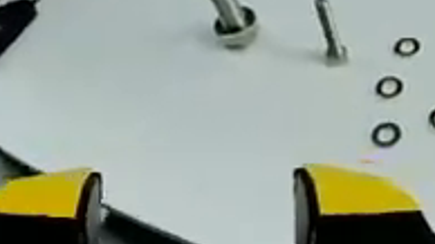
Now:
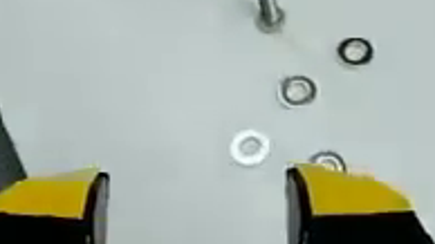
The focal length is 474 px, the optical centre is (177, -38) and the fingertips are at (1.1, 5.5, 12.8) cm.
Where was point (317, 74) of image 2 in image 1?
[395, 72]
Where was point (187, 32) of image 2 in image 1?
[267, 98]
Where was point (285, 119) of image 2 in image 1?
[391, 109]
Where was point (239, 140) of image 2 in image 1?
[371, 133]
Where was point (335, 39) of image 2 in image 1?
[391, 46]
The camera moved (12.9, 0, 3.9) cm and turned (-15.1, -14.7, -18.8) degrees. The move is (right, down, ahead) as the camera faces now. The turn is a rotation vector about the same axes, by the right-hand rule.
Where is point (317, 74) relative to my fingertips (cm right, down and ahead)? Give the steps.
In image 1: (395, 72)
Lens distortion: large, but it has little effect on this depth
Corrected for the turn = (395, 72) rotated by (15.1, 14.7, 18.8) degrees = (513, 46)
Parallax in x = 513 - 317 = 196 px
Pixels from centre = 513 - 177 = 336 px
Depth = (focal length * move right - pixels from centre * move ahead) / parallax = (474 * 12.9 - 336 * 3.9) / 196 = (6114.6 - 1310.4) / 196 = 4804.2 / 196 = 24.5 cm
Right of the camera ≈ 7.6 cm
Down from the camera ≈ 6.1 cm
From the fingertips = (right, down, depth) - fingertips = (7.6, 6.1, 24.5) - (1.1, 5.5, 12.8) = (6.5, 0.6, 11.7) cm
Between the fingers? no
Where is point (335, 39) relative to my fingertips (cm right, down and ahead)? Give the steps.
In image 1: (391, 46)
Lens distortion: large, but it has little effect on this depth
Corrected for the turn = (391, 46) rotated by (15.1, 14.7, 18.8) degrees = (523, 19)
Parallax in x = 523 - 335 = 188 px
Pixels from centre = 523 - 177 = 346 px
Depth = (focal length * move right - pixels from centre * move ahead) / parallax = (474 * 12.9 - 346 * 3.9) / 188 = (6114.6 - 1349.4) / 188 = 4765.2 / 188 = 25.3 cm
Right of the camera ≈ 8.8 cm
Down from the camera ≈ 4.3 cm
From the fingertips = (right, down, depth) - fingertips = (8.8, 4.3, 25.3) - (1.1, 5.5, 12.8) = (7.7, -1.2, 12.5) cm
Between the fingers? no
